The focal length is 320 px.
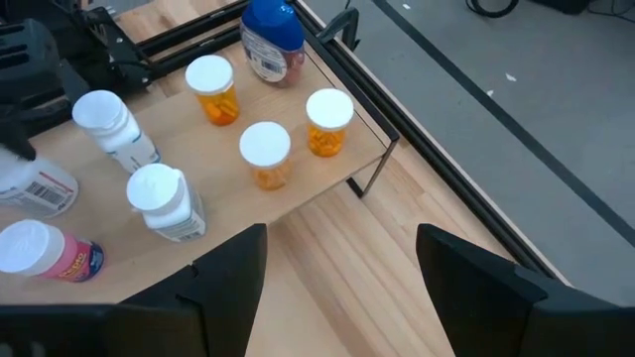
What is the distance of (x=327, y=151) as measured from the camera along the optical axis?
1.141ft

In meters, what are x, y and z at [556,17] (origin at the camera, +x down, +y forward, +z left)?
(-1.010, 1.954, -1.487)

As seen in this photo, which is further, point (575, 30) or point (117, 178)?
point (575, 30)

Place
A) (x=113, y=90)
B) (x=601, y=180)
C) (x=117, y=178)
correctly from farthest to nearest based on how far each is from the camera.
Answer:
(x=601, y=180)
(x=113, y=90)
(x=117, y=178)

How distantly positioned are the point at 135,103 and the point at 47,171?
30.7 cm

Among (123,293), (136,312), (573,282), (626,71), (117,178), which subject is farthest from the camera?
(626,71)

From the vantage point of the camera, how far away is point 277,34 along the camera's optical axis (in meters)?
0.32

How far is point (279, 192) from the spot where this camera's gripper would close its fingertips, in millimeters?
236

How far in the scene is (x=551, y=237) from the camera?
4.519ft

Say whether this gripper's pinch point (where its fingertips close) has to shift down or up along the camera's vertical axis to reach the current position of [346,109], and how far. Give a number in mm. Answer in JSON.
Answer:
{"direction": "up", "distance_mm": 87}

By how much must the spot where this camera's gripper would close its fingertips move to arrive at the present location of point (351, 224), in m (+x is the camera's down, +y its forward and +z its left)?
(0.046, 0.373, -0.045)

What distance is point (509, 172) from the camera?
1.50 metres

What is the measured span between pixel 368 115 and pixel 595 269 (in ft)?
5.03

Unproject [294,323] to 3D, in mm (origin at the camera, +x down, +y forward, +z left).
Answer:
(188, 422, 27)

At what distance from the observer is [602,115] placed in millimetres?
1668

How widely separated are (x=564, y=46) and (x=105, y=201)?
7.892ft

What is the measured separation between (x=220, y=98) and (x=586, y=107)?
2.07 m

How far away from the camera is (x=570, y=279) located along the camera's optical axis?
1308 millimetres

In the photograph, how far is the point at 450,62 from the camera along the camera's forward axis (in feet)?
5.77

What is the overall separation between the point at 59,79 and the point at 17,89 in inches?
0.94

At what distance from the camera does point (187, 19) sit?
0.62 m

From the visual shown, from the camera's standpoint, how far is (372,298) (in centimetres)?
44.0

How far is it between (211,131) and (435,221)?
0.35m

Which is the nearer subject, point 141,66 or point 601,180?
point 141,66

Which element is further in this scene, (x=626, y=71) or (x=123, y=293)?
(x=626, y=71)

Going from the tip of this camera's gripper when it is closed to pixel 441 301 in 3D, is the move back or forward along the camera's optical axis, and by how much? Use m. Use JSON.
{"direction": "back", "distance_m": 0.019}

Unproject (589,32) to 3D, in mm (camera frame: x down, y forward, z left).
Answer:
(-897, 1912, -1655)
